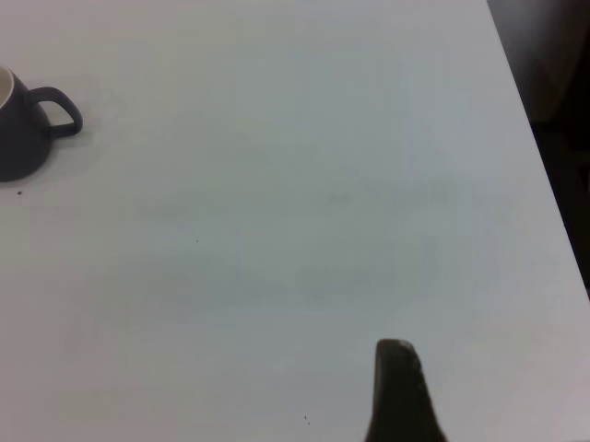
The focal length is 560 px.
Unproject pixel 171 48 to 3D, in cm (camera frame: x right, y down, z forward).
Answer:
(-13.6, -20.5, 65.0)

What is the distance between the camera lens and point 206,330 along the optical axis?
0.48m

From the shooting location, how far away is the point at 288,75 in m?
0.63

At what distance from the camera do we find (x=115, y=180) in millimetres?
564

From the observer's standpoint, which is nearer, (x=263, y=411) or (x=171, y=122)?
(x=263, y=411)

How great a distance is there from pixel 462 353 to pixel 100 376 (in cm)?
30.1

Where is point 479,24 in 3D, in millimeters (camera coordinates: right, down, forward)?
(220, -234, 657)

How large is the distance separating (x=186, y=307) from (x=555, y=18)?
91.6 centimetres

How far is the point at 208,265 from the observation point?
0.52 m

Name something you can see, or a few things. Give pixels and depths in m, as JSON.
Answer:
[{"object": "grey cup", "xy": [18, 139], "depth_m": 0.521}]

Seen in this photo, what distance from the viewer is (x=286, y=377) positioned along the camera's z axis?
464mm

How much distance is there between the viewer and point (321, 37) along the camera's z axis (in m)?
0.65

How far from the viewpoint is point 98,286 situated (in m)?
0.51

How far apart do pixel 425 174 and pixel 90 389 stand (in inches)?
14.30

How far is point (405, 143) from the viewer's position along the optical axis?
578 mm

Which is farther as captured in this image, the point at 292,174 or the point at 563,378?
the point at 292,174

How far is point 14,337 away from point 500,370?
41.0cm

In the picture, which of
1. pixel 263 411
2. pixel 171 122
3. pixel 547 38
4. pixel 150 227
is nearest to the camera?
pixel 263 411
